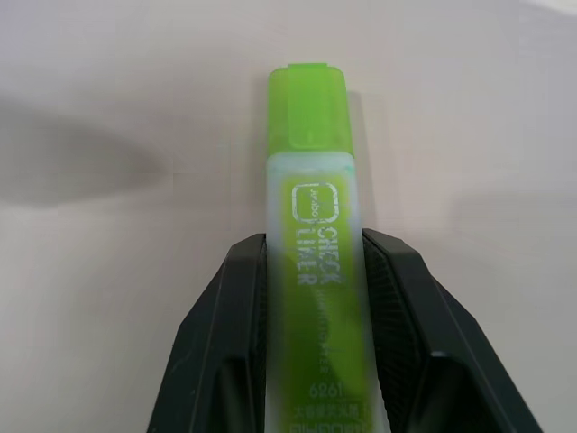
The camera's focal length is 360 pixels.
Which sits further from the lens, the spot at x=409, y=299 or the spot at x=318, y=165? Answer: the spot at x=318, y=165
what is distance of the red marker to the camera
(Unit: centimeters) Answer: not in this picture
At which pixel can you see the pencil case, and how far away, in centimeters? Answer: not in view
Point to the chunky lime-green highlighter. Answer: x=313, y=225
